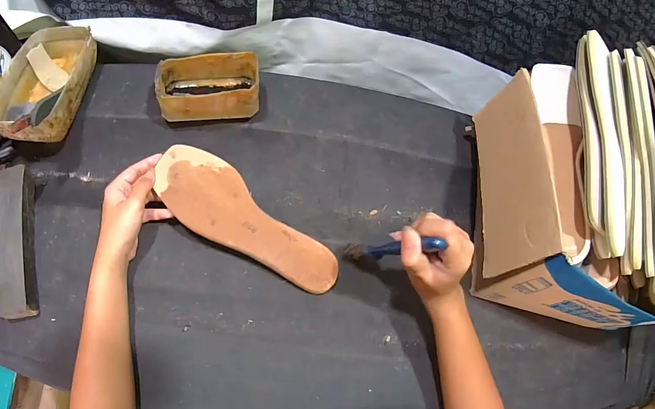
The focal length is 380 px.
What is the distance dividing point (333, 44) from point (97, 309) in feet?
2.071

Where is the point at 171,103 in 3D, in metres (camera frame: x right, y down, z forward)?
(-0.180, -0.125, 0.411)

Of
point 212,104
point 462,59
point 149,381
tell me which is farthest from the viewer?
point 462,59

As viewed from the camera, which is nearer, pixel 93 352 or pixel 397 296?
pixel 93 352

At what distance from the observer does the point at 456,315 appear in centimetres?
35.0

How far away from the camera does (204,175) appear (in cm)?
40.0

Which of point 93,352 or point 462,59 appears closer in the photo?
point 93,352

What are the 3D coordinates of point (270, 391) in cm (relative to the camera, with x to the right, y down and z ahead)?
(-5.3, 19.8, 36.1)

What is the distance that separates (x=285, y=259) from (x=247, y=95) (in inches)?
7.73

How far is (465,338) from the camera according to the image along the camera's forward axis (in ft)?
1.144

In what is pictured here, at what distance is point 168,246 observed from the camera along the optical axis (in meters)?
0.398

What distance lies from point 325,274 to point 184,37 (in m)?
0.500

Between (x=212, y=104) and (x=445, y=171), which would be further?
(x=445, y=171)

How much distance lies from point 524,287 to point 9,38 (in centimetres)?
74.1

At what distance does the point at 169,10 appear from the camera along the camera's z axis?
573 mm

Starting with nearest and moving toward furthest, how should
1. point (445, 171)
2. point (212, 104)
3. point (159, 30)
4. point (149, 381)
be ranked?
point (149, 381)
point (212, 104)
point (445, 171)
point (159, 30)

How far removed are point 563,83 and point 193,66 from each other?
0.483m

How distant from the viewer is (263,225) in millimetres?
400

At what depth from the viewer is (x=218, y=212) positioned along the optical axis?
39.0cm

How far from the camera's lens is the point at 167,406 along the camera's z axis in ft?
1.090

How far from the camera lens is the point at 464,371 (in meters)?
0.343

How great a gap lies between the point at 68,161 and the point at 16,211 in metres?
0.124

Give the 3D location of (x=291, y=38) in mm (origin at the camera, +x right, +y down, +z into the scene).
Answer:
(-55, -325, 685)
